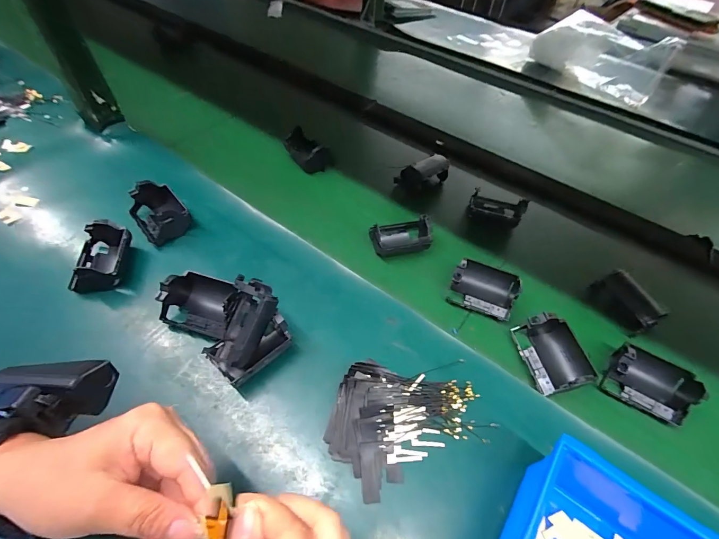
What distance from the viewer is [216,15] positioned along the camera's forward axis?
109.0 cm

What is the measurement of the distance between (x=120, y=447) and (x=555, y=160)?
0.68 metres

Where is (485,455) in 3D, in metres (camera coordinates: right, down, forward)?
(0.107, 0.158, 0.290)

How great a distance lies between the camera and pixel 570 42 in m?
0.77

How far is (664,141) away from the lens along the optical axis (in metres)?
0.65

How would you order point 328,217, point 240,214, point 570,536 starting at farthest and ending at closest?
1. point 328,217
2. point 240,214
3. point 570,536

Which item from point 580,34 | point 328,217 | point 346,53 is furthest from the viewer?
point 346,53

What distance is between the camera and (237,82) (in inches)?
28.62

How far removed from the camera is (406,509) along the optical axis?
0.27m

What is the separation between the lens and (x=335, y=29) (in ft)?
3.12

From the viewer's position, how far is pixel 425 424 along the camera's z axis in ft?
0.98

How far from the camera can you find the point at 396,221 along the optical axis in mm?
465

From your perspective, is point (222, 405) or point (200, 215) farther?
point (200, 215)

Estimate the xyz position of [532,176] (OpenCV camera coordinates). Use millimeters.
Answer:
(270, -144, 530)

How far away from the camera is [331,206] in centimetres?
49.6

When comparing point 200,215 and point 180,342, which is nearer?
point 200,215

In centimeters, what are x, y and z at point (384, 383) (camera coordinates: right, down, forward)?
(2.3, 10.3, 30.8)

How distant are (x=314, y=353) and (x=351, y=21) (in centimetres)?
92.7

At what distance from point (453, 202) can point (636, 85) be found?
0.60 m

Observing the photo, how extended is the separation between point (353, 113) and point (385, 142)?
0.10m

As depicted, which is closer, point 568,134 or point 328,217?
point 328,217

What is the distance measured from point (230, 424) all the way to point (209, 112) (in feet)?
1.79

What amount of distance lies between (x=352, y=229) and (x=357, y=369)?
0.696 feet
